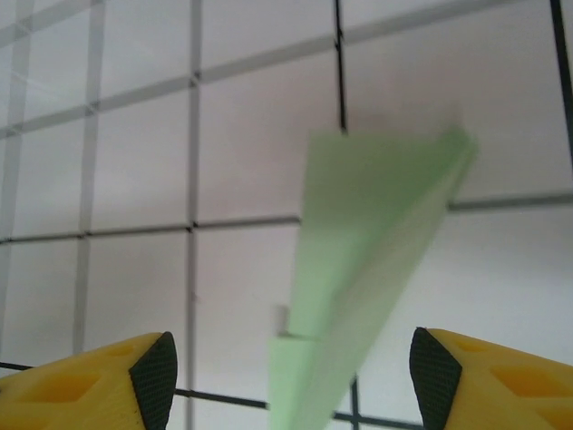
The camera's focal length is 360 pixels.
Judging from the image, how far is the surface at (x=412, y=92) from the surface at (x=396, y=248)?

about 7.9 centimeters

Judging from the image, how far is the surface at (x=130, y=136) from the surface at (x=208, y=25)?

about 9.5 centimeters

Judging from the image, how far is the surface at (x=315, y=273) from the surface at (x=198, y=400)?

about 10.5 centimeters

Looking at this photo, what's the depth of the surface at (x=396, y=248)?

about 17.5 centimeters

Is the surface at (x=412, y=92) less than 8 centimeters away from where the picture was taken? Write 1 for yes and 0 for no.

0

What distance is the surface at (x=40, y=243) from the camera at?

about 28.5 centimeters

